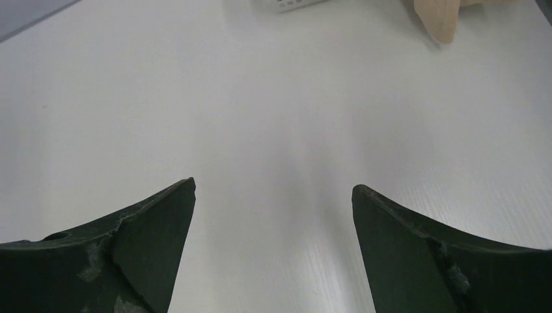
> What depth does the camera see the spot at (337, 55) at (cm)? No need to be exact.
33 centimetres
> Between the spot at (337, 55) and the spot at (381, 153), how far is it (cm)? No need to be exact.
13 centimetres
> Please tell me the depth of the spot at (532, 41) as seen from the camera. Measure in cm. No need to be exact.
27 centimetres
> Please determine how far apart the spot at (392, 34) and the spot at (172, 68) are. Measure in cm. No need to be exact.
29 centimetres
